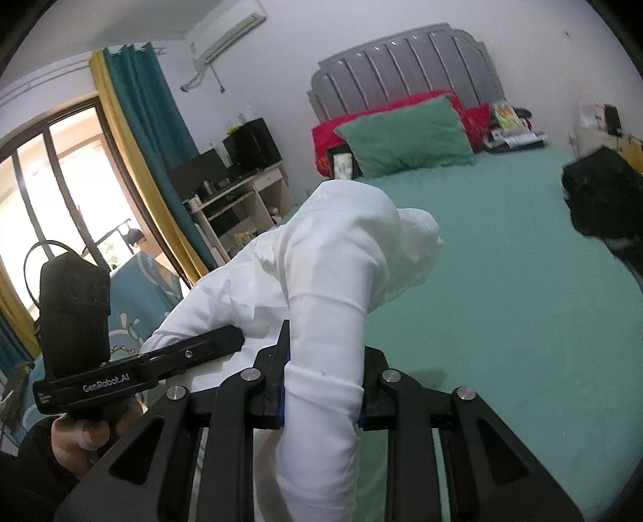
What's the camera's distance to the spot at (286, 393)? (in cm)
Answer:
7.2
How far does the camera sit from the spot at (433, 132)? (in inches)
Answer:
37.4
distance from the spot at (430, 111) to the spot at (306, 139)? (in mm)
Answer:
1211
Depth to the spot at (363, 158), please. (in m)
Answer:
1.226
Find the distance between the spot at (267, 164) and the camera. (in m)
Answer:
1.865
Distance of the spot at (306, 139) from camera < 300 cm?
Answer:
Yes.
